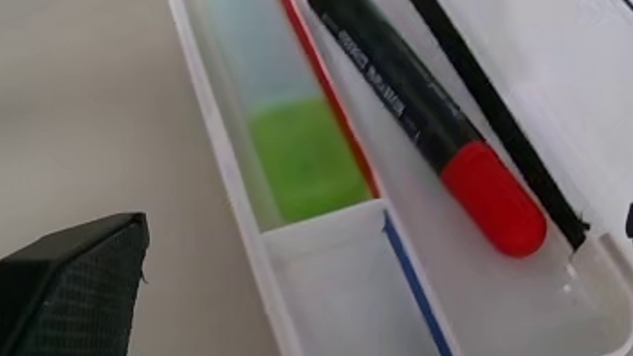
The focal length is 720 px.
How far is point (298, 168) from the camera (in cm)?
20.6
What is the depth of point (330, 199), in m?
0.202
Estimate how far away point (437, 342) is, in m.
0.185
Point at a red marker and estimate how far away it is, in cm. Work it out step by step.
Pixel: (410, 93)
Endpoints: (402, 129), (446, 94)
Size in pixels = sqrt((446 - 402)^2 + (129 - 94)^2) = 56 px
Real size: about 1.7 cm
Distance from the camera = focal length * real size / size in pixels = 720 * 1.7 / 56 = 21.9 cm
